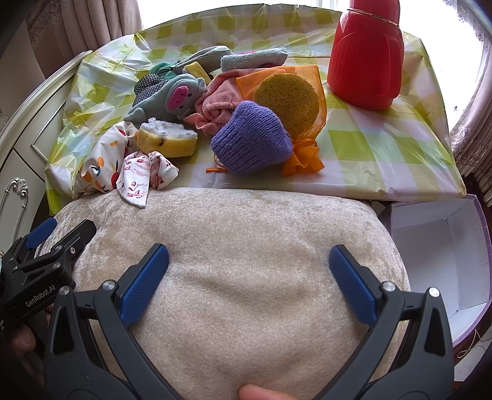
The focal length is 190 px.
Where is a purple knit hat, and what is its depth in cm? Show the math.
Location: (251, 143)
Edge pixels: (231, 172), (276, 115)
Size in pixels = √((276 − 231)² + (172 − 115)²) = 73 px
Physical size ≈ 6.7 cm
Depth = focal length × physical size ÷ size in pixels = 190 × 6.7 ÷ 73 = 17.4 cm
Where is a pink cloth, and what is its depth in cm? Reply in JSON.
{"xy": [218, 102], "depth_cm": 21.9}
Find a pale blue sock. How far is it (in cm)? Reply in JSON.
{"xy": [254, 58], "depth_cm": 22.4}
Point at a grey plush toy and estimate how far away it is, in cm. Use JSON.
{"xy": [175, 98], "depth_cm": 21.7}
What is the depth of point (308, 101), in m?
0.19
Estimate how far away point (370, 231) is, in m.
0.13
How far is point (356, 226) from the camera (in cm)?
13.1
